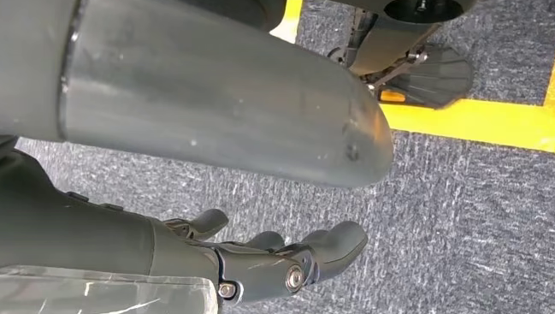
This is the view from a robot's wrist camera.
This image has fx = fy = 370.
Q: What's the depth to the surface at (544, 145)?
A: 51 centimeters.
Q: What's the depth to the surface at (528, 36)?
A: 52 centimeters.
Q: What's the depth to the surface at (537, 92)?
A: 52 centimeters.
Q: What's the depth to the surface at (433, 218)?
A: 59 centimeters.
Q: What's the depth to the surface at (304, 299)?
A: 69 centimeters.
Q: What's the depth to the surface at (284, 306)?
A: 71 centimeters.
